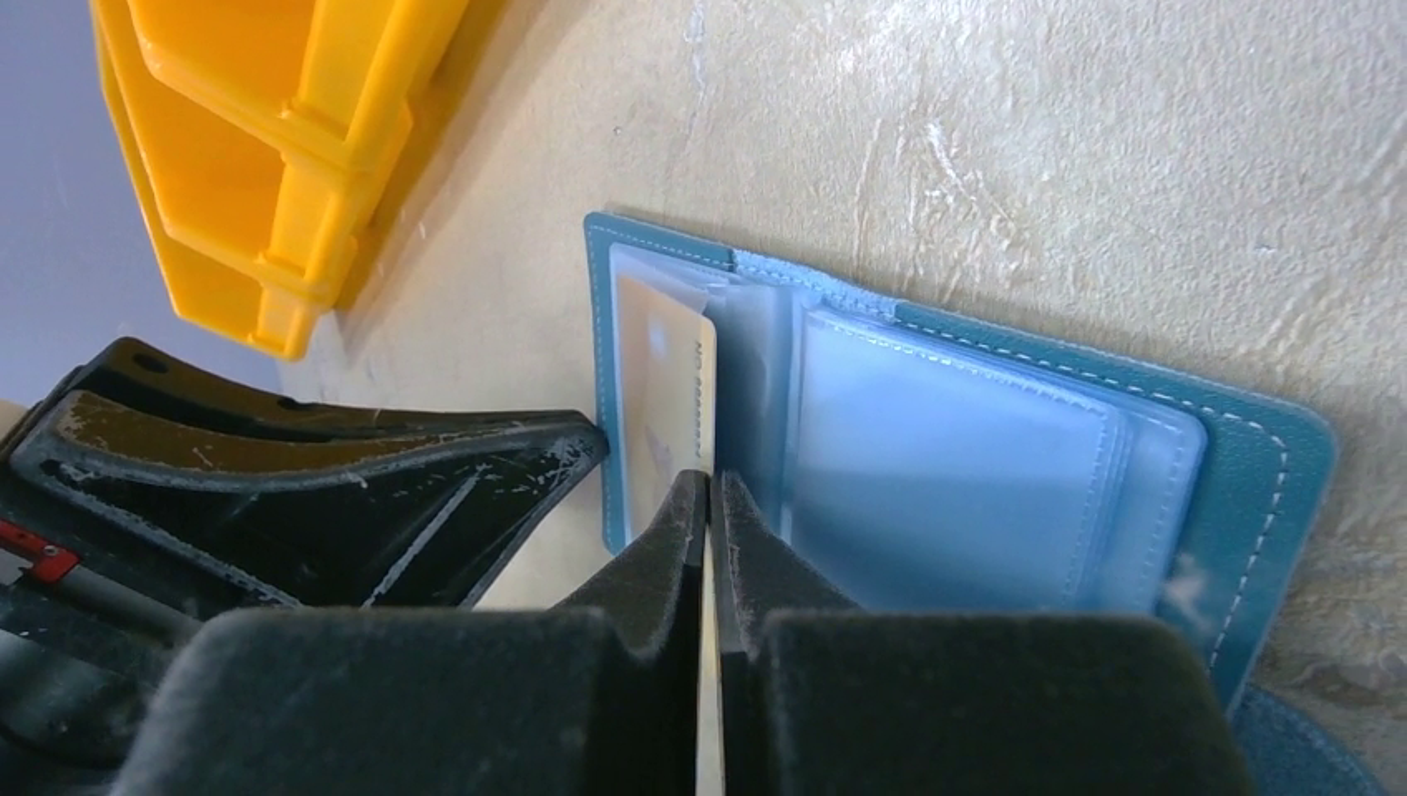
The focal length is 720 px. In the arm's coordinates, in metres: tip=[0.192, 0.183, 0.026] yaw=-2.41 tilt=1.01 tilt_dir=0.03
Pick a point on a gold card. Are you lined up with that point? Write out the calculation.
Gold card: pixel (666, 332)
Where the gripper would land if lowered vertically: (771, 462)
Error right in the picture ≈ -0.021 m
Error up in the picture ≈ 0.027 m
Picture right, in the arm's axes = (cos(yaw), sin(yaw)) = (cos(-2.41), sin(-2.41)) = (-0.744, -0.668)
Picture up, in the arm's axes = (-sin(yaw), cos(yaw)) = (0.668, -0.744)
Move = error right * picture right + error up * picture up = -0.021 * (-0.744, -0.668) + 0.027 * (0.668, -0.744) = (0.034, -0.006) m
Goal = tip + move = (0.192, 0.183) + (0.034, -0.006) = (0.226, 0.177) m
Distance to move = sqrt(0.034^2 + (-0.006)^2) = 0.035 m
Lined up (within 0.02 m)? 0.035 >= 0.02, so no
